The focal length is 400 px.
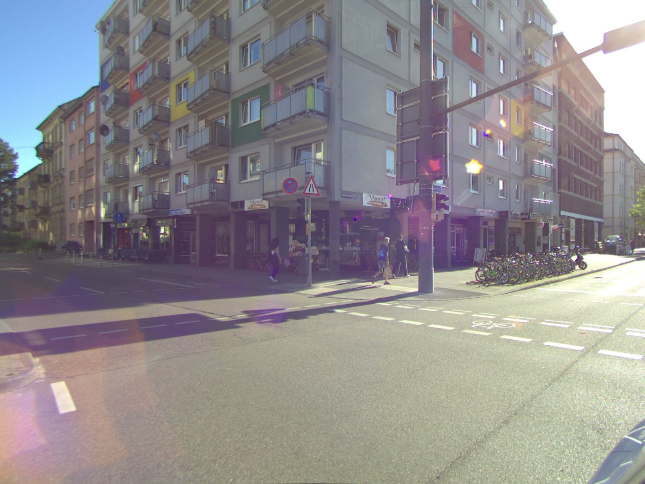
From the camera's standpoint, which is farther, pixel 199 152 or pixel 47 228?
pixel 47 228

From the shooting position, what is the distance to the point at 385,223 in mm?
22320

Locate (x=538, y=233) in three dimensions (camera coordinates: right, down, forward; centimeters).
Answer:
(1786, -67, 3346)

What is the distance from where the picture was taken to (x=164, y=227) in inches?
1084

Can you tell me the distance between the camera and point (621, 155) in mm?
61763

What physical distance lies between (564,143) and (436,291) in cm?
3360

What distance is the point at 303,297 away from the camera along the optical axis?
11.9m

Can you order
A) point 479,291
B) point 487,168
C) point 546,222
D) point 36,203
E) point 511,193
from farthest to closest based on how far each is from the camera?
point 36,203
point 546,222
point 511,193
point 487,168
point 479,291

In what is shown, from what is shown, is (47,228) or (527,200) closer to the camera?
(527,200)

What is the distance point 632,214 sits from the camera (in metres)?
65.9

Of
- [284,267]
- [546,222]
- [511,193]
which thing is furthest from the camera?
[546,222]

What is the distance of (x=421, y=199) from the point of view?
13.2 m

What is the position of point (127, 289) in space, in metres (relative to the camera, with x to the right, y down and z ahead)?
(-6.64, 1.55, 13.49)

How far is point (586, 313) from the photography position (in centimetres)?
902

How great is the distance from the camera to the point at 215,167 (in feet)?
69.6

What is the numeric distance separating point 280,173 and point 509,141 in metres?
19.5

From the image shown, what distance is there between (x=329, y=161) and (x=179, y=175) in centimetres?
1386

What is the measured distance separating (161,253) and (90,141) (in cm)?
1993

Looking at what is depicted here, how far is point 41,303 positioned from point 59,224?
149ft

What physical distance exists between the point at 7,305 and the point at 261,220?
15253 millimetres

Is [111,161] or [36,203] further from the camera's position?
[36,203]

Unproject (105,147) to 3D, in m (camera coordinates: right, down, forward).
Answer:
(-18.51, -7.69, 33.65)

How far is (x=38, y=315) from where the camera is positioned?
8357 millimetres
